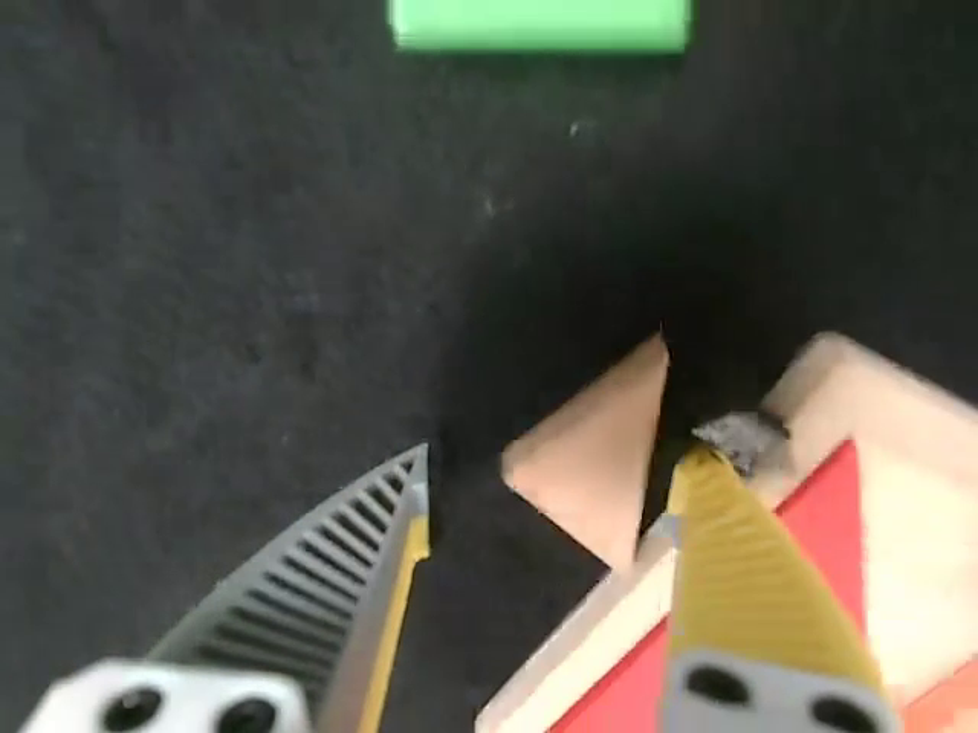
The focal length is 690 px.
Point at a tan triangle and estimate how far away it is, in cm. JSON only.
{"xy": [602, 426], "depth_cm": 10.8}
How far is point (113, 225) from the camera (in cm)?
9.8
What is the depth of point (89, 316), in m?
0.106
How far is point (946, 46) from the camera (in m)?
0.083
